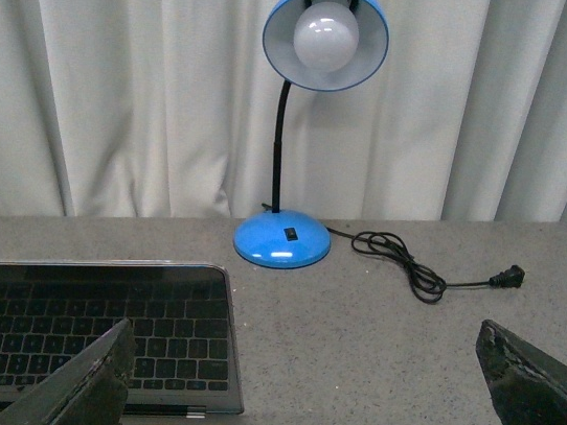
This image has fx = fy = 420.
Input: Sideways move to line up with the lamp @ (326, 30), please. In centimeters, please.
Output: Right by 4.7 centimeters.
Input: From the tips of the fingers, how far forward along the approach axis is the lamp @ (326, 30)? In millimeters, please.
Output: Approx. 329 millimeters.
